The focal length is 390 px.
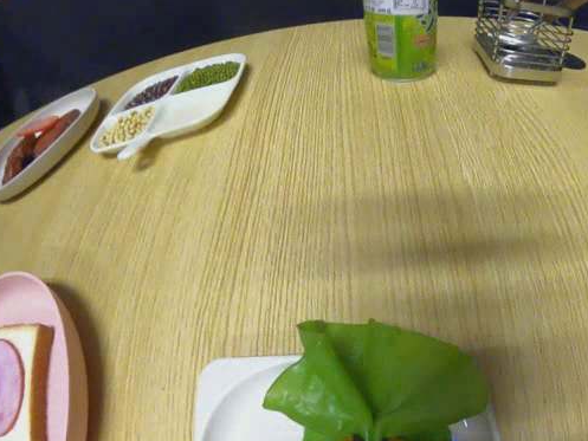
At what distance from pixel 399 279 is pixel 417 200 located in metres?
0.06

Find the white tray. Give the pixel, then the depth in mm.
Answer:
[233,436], 163 mm

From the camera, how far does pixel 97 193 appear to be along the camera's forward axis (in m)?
0.34

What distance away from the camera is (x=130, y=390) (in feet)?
0.65

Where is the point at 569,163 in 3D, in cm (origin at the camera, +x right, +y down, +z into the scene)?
(19.0, -5.6, 22.4)

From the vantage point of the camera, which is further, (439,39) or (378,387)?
(439,39)

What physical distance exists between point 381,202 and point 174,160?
0.19 m

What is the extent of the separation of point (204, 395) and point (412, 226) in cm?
16.1

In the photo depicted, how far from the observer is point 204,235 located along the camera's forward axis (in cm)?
26.0

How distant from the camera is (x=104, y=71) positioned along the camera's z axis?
69.7 centimetres

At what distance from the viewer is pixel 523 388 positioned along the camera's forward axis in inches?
5.68

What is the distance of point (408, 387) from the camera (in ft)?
0.42

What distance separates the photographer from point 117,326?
231 mm

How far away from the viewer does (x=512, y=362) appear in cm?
15.4

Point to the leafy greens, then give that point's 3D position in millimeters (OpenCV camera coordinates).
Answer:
[376,382], at (30, 70, 132)

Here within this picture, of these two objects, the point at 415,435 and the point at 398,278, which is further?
the point at 398,278

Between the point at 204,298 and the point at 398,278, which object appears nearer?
the point at 398,278

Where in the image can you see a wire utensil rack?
(523, 31)

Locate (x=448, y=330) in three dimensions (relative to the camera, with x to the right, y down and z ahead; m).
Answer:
(0.077, 0.062, 0.175)

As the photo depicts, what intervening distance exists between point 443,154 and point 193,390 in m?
0.23
